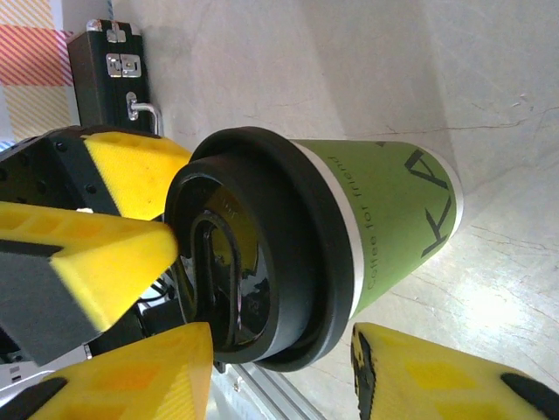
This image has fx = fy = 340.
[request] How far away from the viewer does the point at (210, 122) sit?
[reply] 36.1 cm
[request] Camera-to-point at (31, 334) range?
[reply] 11.8 cm
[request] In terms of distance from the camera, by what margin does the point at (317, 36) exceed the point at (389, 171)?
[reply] 9.2 cm
